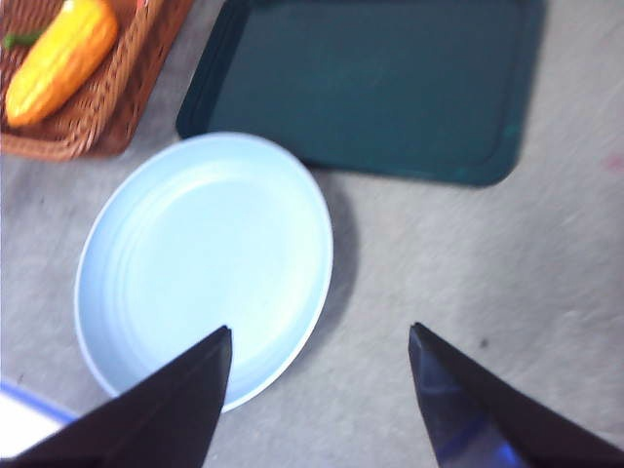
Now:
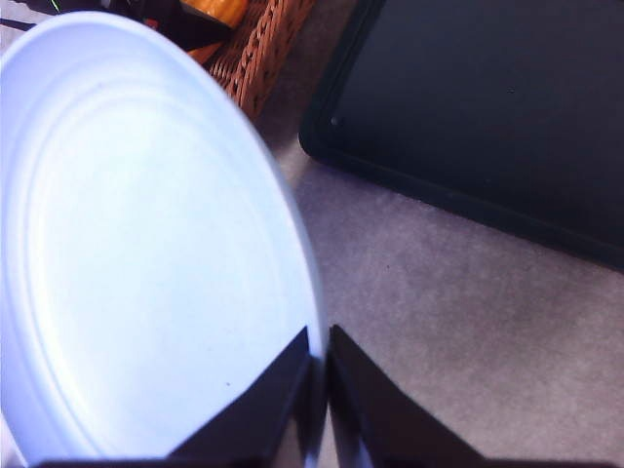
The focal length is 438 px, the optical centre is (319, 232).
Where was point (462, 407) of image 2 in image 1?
[339, 320]
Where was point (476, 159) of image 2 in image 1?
[325, 122]
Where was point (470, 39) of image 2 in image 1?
[309, 35]
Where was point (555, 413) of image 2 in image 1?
[410, 304]
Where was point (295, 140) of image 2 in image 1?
[174, 135]
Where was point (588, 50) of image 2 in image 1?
[394, 30]
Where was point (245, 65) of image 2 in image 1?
[116, 65]
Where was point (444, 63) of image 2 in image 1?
[291, 56]
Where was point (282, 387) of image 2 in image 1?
on the gripper
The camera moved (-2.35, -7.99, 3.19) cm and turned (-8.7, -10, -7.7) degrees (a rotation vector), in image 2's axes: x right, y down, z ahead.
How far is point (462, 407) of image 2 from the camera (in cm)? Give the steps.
In image 1: (339, 320)
Lens distortion: small
Without the rotation = (339, 320) rotated by (8.7, 10, 7.7) degrees = (408, 261)
Parallax in y = 261 − 407 = -146 px
Pixels from centre = 261 − 232 = 29 px
Depth = (focal length × move down − pixels from centre × move ahead) / parallax = (438 × (-7.99) − 29 × 3.19) / (-146) = (-3499.62 − 92.51) / (-146) = -3592.13 / (-146) = 24.6 cm
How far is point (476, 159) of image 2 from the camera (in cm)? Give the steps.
In image 1: (325, 122)
Lens distortion: small
Without the rotation = (325, 122) rotated by (8.7, 10, 7.7) degrees = (425, 52)
Parallax in y = 52 − 159 = -107 px
Pixels from centre = 52 − 232 = -180 px
Depth = (focal length × move down − pixels from centre × move ahead) / parallax = (438 × (-7.99) − (-180) × 3.19) / (-107) = (-3499.62 − (-574.2)) / (-107) = -2925.42 / (-107) = 27.3 cm
